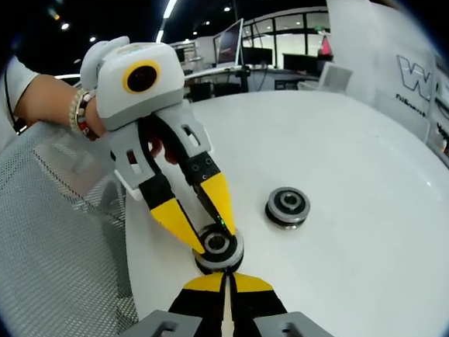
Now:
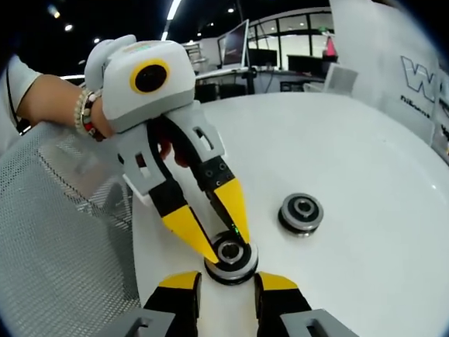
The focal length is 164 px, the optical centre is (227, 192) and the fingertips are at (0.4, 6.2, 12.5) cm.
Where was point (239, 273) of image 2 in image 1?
[225, 264]
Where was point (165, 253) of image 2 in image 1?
[155, 246]
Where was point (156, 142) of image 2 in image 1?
[146, 140]
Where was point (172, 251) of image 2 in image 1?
[161, 243]
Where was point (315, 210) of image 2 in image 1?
[301, 203]
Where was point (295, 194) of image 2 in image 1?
[282, 188]
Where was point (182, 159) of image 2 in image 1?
[172, 156]
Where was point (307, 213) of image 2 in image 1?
[293, 206]
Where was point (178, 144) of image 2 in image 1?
[168, 142]
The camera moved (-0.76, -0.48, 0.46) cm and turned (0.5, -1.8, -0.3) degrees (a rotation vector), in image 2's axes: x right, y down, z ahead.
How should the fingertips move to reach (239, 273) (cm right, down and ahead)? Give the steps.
Same point in image 1: (225, 264)
Lens distortion: too large to triangulate
Depth by eye ≈ 10.7 cm
Right of the camera ≈ 0.8 cm
Down from the camera ≈ 5.8 cm
Offset = (right, down, depth) - fingertips = (0.8, 5.8, 10.7) - (0.4, 6.2, 12.5) = (0.4, -0.4, -1.8) cm
Between the fingers? yes
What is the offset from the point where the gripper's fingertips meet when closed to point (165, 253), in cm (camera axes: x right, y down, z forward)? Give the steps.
Same point in image 1: (155, 246)
Lens distortion: too large to triangulate
Depth by eye ≈ 14.1 cm
Right of the camera ≈ -6.0 cm
Down from the camera ≈ 5.9 cm
Offset = (right, down, depth) - fingertips = (-6.0, 5.9, 14.1) - (0.4, 6.2, 12.5) = (-6.4, -0.3, 1.6) cm
Between the fingers? no
